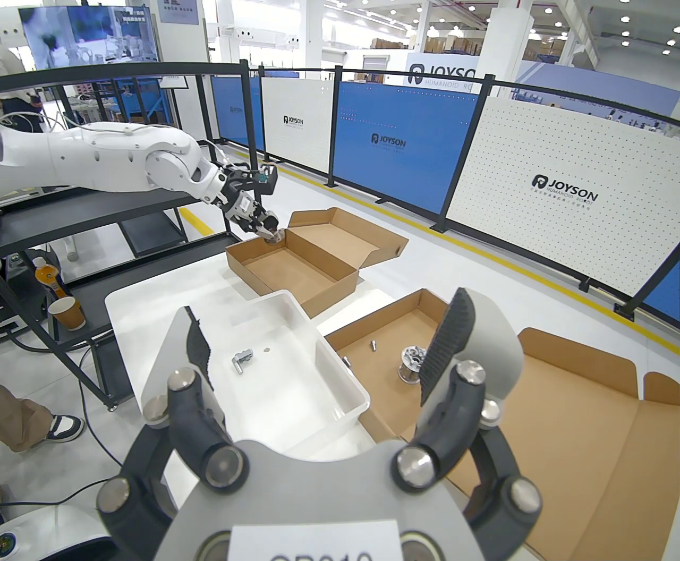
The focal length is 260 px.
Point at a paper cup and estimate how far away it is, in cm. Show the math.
Pixel: (69, 312)
Endpoints: (57, 300), (83, 326)
Apparent size = √((83 - 57)² + (326 - 300)²) = 37 px
Actual size ≈ 10.9 cm
Depth = focal length × actual size / apparent size = 260 × 10.9 / 37 = 76.6 cm
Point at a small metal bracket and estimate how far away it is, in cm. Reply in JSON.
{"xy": [243, 360], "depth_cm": 49.9}
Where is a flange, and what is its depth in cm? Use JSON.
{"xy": [273, 233], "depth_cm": 63.6}
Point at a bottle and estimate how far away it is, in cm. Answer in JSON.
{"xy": [46, 276], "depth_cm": 71.9}
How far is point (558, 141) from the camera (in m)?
1.408
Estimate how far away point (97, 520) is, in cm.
48.0
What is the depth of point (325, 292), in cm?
60.5
